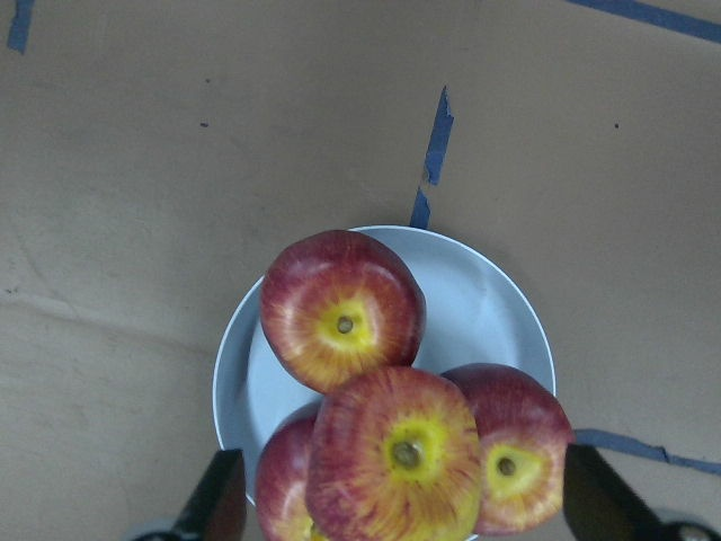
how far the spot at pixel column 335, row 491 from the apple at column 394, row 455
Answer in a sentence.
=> Taking depth into account, the spot at pixel column 335, row 491 and the apple at column 394, row 455 are 0.023 m apart.
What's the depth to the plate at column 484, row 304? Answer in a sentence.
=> The plate at column 484, row 304 appears at a camera distance of 0.285 m.
